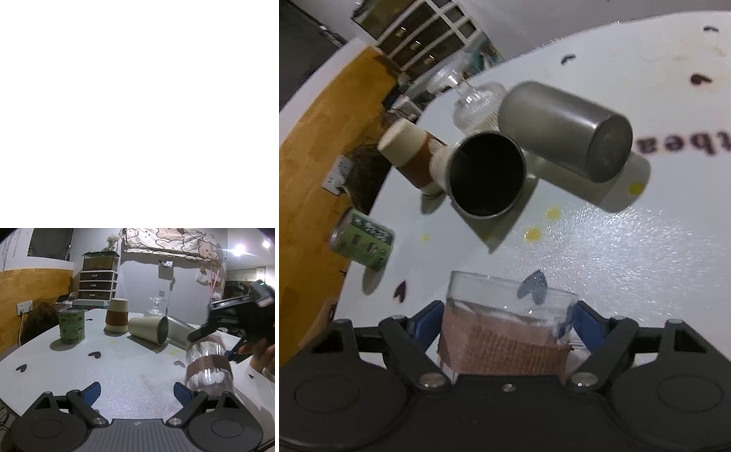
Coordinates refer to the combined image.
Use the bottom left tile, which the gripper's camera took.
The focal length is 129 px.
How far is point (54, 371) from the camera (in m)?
0.199
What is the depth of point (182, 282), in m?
1.061
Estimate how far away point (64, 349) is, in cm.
27.0
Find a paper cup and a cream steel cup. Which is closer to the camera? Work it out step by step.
Paper cup: at (117, 316), depth ≈ 37.2 cm
Cream steel cup: at (148, 329), depth ≈ 32.4 cm
Comparison: 32.4 < 37.2
Answer: cream steel cup
